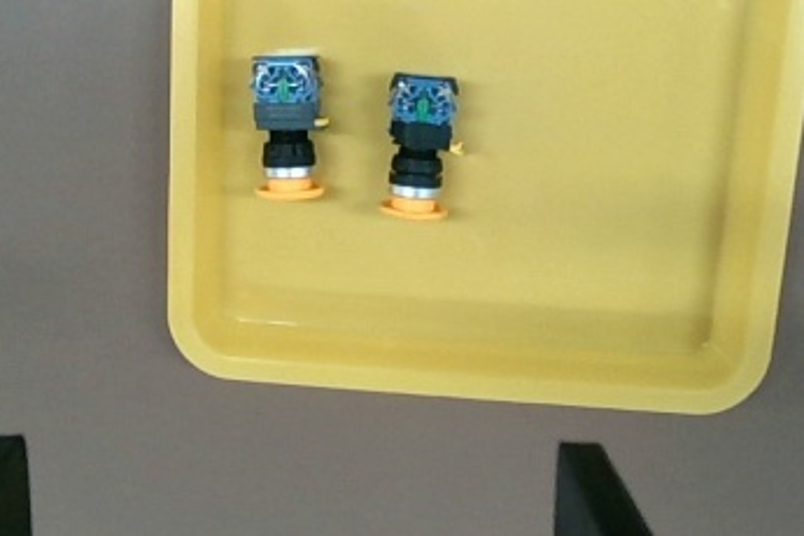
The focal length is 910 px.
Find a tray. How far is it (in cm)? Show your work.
Pixel: (628, 57)
Edge pixels: (171, 136), (792, 173)
Apparent size = √((792 - 171)² + (173 - 136)²) = 622 px
Actual size ≈ 33.4 cm
Depth = focal length · actual size / apparent size = 910 · 33.4 / 622 = 48.9 cm
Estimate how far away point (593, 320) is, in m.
0.519
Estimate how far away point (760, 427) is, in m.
0.522
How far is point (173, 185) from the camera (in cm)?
49.9
